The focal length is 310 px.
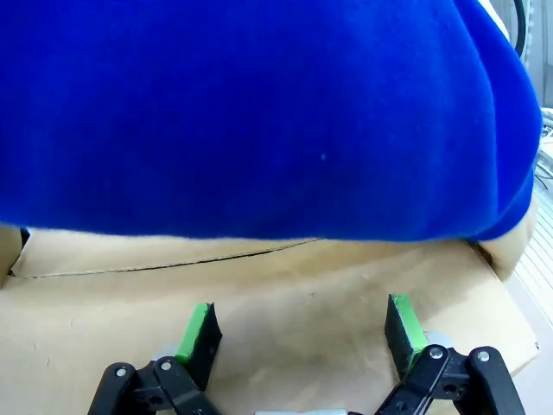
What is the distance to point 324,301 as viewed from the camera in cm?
27.9

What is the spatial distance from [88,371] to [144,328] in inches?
2.75

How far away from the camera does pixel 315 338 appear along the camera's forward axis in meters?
0.246

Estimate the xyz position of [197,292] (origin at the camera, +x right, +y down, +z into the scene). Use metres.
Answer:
(-0.077, 0.079, 0.293)

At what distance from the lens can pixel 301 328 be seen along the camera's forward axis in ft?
0.837

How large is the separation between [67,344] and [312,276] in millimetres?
256

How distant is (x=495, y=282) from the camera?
0.273 metres

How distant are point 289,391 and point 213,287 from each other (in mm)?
129

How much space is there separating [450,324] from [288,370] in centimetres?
15.3

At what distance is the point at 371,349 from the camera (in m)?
0.235

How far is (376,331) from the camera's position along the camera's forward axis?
0.815ft

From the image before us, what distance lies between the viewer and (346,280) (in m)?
0.298

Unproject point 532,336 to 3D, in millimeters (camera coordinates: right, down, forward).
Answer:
(248, 121, 212)

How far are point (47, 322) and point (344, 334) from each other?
30.3 centimetres

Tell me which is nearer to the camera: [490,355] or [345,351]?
[490,355]

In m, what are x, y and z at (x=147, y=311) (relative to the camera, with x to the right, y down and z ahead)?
(-0.124, 0.096, 0.274)

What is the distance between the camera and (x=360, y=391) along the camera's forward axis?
0.206 metres

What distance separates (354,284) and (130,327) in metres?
0.219

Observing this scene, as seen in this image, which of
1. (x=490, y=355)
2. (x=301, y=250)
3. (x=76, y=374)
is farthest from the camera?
(x=301, y=250)

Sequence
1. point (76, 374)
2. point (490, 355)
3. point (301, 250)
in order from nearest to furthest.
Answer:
point (490, 355) → point (76, 374) → point (301, 250)

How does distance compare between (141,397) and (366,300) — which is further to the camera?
(366,300)

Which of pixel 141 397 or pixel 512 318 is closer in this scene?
pixel 141 397

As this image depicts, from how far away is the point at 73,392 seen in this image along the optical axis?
199mm
